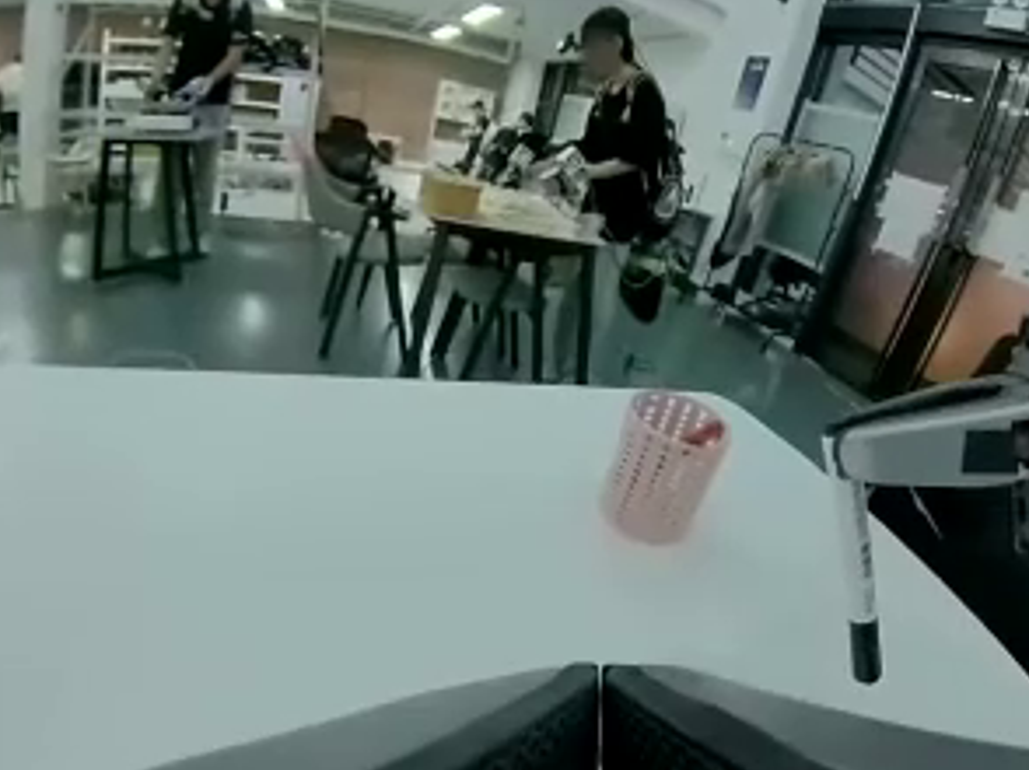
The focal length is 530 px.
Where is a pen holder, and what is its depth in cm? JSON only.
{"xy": [673, 449], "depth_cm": 38.0}
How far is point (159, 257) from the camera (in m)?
2.306
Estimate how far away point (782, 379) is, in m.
3.444
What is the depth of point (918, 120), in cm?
309.3
